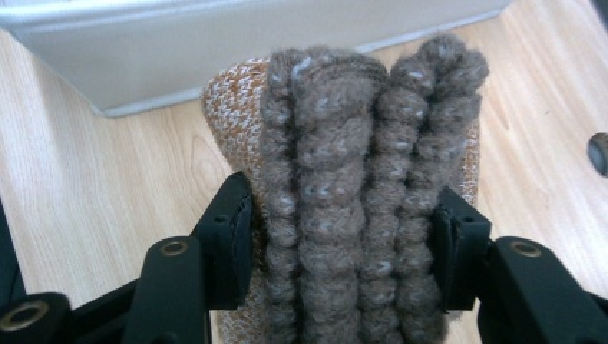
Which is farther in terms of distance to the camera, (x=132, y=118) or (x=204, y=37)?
(x=132, y=118)

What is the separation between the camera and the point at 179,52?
192 millimetres

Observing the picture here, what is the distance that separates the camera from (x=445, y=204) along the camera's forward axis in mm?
80

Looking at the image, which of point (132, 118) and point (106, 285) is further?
point (132, 118)

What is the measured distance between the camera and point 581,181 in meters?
0.310

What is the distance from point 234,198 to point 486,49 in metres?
0.335

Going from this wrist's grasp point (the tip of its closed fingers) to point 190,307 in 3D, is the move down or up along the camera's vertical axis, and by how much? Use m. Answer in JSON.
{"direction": "down", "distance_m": 0.016}

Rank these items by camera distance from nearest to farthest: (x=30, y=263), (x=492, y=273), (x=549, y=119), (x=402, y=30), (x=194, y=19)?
(x=492, y=273)
(x=194, y=19)
(x=30, y=263)
(x=402, y=30)
(x=549, y=119)

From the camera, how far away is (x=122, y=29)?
15.6 centimetres

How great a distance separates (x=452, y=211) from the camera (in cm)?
7.7

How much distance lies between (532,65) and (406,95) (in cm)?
34.3

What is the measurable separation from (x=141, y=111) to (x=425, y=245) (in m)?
0.226

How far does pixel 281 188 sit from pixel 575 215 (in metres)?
0.353

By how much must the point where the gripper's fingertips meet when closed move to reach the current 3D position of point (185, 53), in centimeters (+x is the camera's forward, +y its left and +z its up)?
(8.2, 8.3, 8.1)

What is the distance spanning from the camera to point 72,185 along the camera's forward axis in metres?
0.216

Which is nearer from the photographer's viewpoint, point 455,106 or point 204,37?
point 455,106

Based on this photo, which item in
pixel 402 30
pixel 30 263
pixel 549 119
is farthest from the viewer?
pixel 549 119

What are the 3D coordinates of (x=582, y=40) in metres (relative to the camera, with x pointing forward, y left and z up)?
(0.344, -0.309, 0.145)

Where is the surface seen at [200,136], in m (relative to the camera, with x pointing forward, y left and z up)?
(0.241, 0.080, 0.027)

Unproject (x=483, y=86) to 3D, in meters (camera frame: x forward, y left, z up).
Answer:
(0.305, -0.178, 0.084)

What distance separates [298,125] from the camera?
0.232 feet

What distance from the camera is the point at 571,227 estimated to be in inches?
11.69

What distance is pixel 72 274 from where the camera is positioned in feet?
0.678

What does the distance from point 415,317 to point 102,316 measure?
70mm

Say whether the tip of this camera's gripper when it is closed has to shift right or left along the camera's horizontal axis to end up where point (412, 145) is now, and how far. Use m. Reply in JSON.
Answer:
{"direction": "right", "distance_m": 0.018}

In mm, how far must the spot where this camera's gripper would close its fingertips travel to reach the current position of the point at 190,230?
151

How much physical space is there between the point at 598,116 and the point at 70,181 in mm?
494
